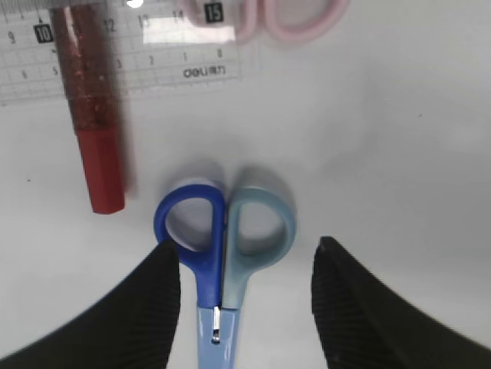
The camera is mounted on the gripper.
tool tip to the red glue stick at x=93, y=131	6.2cm.
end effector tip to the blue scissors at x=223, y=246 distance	2.9cm.
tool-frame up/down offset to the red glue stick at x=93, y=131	3.4cm up.
